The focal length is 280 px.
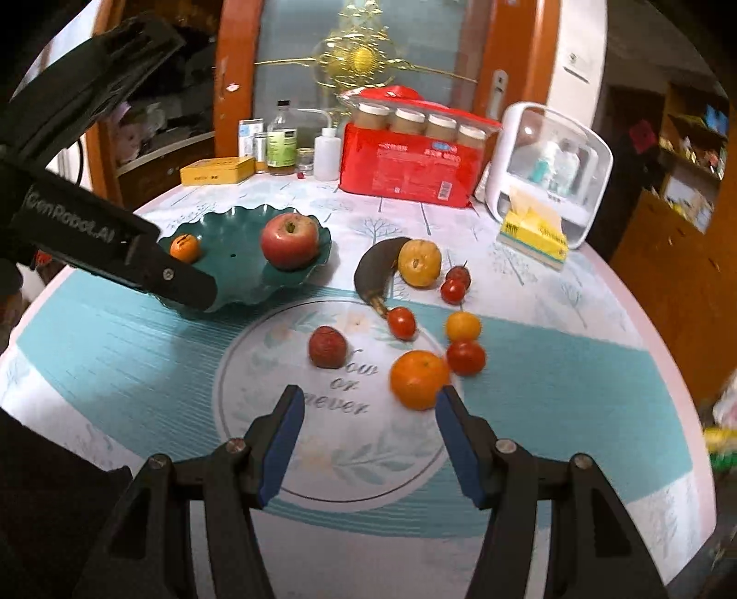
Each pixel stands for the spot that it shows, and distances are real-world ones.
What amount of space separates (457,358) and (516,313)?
14.5 cm

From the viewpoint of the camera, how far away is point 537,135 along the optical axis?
46.4 centimetres

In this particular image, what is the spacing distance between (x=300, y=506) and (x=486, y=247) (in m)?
0.452

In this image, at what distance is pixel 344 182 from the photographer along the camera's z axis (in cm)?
53.4

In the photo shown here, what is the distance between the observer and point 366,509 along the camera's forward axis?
14.9 centimetres

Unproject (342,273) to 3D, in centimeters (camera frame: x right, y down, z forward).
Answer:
(-3.2, -5.2, 32.8)

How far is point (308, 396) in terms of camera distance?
0.206m

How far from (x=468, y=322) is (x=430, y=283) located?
0.258ft

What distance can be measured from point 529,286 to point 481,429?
0.357 m

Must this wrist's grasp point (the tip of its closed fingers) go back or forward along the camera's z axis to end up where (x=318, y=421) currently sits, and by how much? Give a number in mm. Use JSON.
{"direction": "forward", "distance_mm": 63}

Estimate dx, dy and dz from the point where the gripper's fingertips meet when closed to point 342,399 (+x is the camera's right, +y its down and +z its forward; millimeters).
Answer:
(-22, 26, 80)

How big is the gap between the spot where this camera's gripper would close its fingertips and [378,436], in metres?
0.078

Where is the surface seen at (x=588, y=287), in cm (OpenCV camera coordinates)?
(40.9, -5.5, 40.8)

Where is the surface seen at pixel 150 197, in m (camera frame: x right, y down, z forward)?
(-1.183, -0.645, 1.075)

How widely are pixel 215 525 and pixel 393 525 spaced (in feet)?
0.457

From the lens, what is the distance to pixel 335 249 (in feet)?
1.202

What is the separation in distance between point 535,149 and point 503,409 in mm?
603

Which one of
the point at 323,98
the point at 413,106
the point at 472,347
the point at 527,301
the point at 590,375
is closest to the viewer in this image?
the point at 472,347

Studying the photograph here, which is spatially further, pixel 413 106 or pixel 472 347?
pixel 413 106

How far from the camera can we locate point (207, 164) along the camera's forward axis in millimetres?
545

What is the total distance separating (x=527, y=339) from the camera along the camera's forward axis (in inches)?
11.21

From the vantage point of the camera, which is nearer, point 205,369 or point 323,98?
point 205,369

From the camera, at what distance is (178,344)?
8.63 inches

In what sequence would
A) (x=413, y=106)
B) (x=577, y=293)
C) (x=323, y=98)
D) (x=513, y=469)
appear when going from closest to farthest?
(x=513, y=469) → (x=577, y=293) → (x=413, y=106) → (x=323, y=98)

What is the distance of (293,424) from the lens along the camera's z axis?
0.098 meters

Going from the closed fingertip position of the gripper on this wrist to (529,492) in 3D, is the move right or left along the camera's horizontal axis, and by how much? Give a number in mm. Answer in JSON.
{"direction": "right", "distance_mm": 39}
